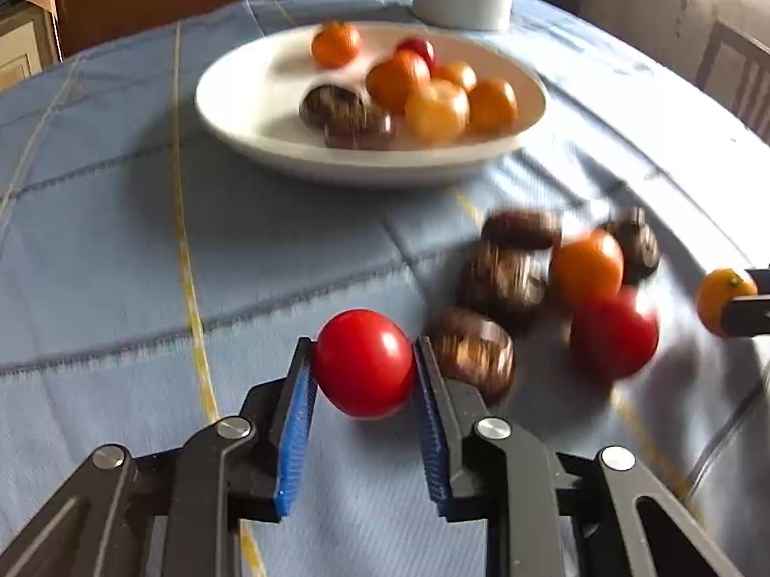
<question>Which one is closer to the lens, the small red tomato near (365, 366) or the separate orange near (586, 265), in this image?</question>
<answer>the small red tomato</answer>
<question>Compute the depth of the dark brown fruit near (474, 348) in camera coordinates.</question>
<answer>about 14.8 centimetres</answer>
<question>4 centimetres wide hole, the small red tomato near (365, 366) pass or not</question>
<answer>yes</answer>
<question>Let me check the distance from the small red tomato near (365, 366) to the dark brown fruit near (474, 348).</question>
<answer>about 6.1 centimetres</answer>
